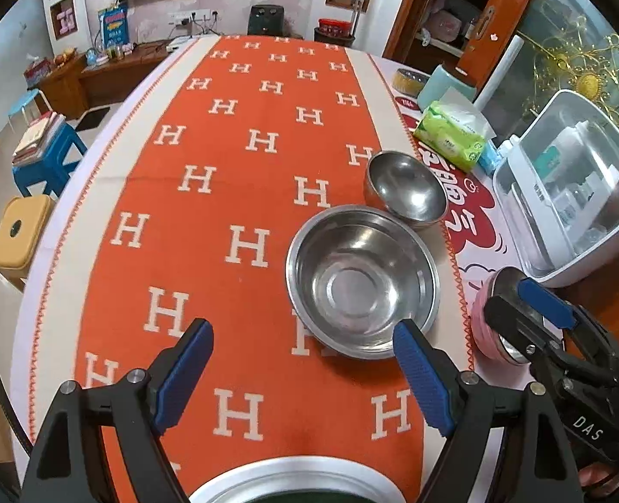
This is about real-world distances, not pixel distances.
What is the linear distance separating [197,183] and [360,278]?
8.98 inches

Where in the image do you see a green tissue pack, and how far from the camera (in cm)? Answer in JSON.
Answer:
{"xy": [450, 136], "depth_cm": 39.5}

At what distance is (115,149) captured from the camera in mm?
310

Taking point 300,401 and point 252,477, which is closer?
point 252,477

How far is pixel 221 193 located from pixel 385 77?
54.8cm

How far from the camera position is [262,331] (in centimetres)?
24.2

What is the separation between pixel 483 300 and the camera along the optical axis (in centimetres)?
24.2

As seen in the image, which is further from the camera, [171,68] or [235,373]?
[171,68]

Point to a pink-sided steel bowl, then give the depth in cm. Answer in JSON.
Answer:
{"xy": [483, 335], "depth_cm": 23.3}

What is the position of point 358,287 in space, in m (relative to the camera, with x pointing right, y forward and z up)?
(0.052, 0.277, -0.038)

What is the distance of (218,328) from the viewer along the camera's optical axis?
0.772 ft

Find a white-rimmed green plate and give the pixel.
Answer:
(297, 487)

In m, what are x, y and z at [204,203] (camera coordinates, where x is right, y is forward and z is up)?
(-0.124, 0.294, 0.057)

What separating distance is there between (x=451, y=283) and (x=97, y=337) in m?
0.420

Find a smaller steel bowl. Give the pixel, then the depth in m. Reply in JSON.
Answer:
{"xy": [405, 186], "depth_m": 0.315}

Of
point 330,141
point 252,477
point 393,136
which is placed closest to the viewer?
point 252,477

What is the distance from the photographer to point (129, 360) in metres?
0.199

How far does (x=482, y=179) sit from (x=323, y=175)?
34.3 centimetres

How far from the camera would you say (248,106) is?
1.299 ft

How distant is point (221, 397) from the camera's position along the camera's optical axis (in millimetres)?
205

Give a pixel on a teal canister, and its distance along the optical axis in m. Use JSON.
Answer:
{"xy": [444, 85], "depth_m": 0.414}

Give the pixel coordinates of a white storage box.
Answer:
(569,189)

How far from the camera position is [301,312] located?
8.21 inches
